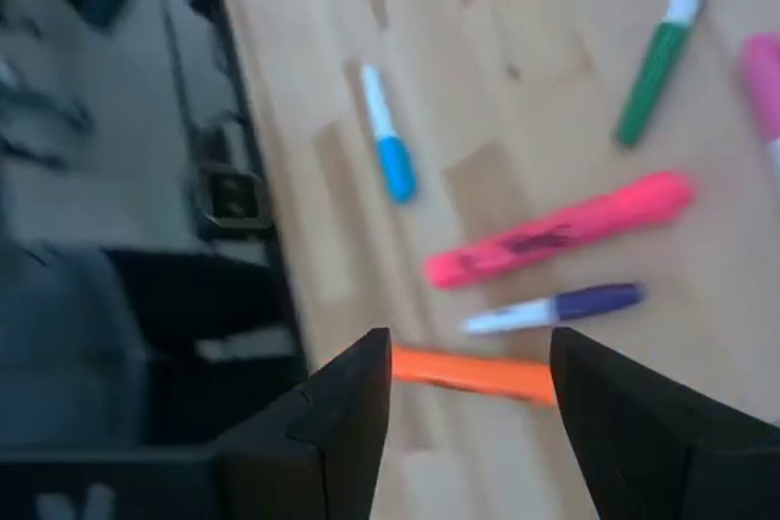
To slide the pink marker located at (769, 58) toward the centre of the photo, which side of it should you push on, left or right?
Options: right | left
right
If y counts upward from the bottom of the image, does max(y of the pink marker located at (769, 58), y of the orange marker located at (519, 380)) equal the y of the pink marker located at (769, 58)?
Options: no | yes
yes
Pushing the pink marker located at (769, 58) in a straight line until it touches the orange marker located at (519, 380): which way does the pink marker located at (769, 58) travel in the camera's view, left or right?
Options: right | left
left
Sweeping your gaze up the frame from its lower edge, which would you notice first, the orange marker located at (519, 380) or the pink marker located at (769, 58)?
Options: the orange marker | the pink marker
the orange marker
